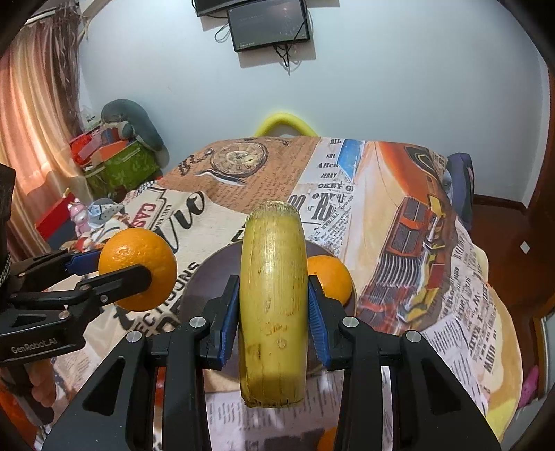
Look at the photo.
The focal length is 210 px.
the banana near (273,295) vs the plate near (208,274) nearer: The banana.
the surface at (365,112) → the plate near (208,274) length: 1.15 meters.
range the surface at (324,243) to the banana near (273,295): 0.21 meters.
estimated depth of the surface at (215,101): 1.10 meters.
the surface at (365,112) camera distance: 0.96 meters.
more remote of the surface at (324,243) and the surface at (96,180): The surface at (96,180).
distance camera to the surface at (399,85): 0.79 meters.
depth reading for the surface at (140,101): 1.14 meters.
